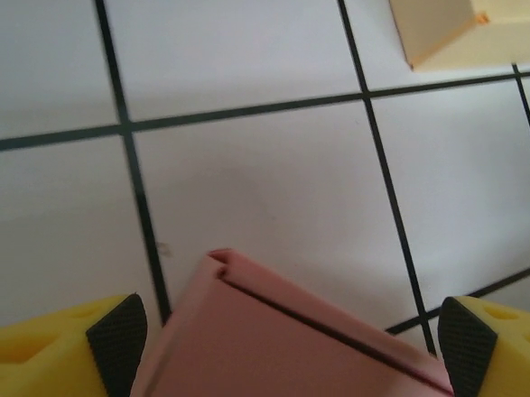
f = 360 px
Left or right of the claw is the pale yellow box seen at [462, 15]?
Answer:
Should be right.
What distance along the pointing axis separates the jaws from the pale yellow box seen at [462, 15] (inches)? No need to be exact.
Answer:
3 in along the approach axis.
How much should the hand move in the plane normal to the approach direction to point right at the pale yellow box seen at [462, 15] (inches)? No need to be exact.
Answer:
It's 3 in to the right and 3 in up in the gripper's frame.
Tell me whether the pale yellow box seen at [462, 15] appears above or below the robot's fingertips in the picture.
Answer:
The pale yellow box seen at [462, 15] appears above the robot's fingertips in the picture.
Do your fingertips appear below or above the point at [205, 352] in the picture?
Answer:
The fingertips appear above the point at [205, 352] in the picture.
